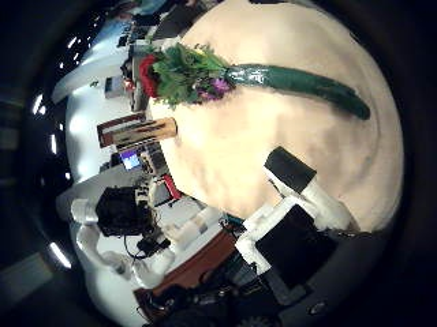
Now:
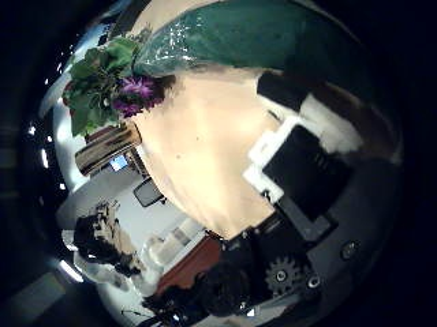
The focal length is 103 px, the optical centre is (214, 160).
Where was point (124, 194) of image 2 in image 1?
hidden
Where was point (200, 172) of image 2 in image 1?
[242, 145]
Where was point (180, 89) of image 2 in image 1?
[239, 93]
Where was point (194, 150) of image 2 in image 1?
[241, 129]
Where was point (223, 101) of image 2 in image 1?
[265, 101]
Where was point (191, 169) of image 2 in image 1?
[234, 144]
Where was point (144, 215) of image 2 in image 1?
hidden
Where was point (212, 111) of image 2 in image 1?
[258, 105]
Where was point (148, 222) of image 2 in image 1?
hidden
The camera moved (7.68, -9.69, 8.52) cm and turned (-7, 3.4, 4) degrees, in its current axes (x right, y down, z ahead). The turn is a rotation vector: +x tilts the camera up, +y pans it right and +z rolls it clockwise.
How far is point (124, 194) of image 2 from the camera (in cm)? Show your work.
Same point in image 1: hidden, so can't triangulate
Depth by eye ≈ 178.5 cm
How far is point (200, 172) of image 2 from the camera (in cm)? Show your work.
Same point in image 1: (242, 145)
Lens distortion: small
Without the rotation = (242, 145) rotated by (7, -3.4, -4) degrees = (235, 130)
Shift in y = 130 − 172 = -42 px
Pixels from centre = 130 − 160 = -30 px
Depth = (focal length × move down − pixels from centre × move ahead) / shift = (103 × (-9.69) − (-30) × 8.52) / (-42) = (-998.07 − (-255.6)) / (-42) = -742.47 / (-42) = 17.7 cm
